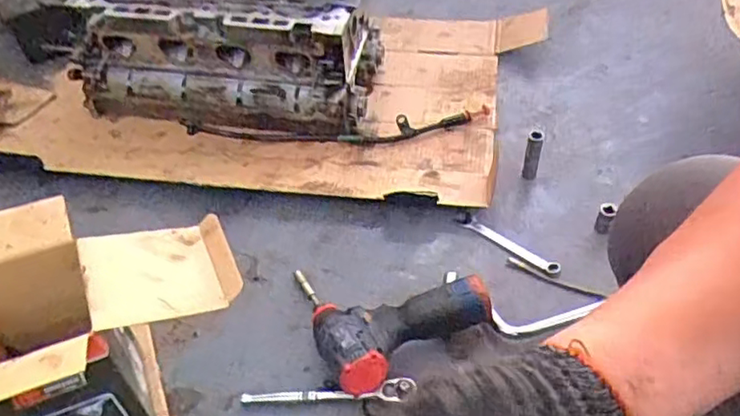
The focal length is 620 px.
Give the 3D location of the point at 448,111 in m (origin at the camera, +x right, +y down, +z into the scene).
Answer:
(0.139, -0.169, 1.096)

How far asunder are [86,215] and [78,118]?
213 mm

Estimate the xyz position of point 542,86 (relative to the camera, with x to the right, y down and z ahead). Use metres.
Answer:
(0.303, -0.213, 1.088)

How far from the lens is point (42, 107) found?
3.691ft

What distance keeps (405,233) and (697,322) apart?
61.3 cm

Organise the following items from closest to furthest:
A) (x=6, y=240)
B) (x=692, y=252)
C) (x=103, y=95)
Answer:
(x=692, y=252) → (x=6, y=240) → (x=103, y=95)

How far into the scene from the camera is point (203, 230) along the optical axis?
645mm

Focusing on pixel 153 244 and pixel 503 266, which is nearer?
pixel 153 244

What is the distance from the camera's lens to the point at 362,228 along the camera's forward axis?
2.882 ft

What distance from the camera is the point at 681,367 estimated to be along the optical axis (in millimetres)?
254

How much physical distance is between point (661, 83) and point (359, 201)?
0.633 metres

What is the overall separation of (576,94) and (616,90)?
0.078m

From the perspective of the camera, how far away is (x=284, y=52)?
3.155ft

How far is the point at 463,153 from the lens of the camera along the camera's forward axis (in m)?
0.990

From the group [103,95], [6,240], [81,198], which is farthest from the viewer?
[103,95]

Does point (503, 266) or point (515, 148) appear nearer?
point (503, 266)

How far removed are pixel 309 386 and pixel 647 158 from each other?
65.0 centimetres

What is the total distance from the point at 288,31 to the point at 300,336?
0.446 metres

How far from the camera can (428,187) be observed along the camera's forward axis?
2.942 feet

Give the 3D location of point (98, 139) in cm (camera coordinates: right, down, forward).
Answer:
(-44.0, -11.0, 104.5)

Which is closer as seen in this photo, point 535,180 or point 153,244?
point 153,244

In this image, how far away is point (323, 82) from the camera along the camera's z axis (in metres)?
0.981

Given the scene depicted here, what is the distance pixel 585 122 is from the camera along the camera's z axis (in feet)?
3.297
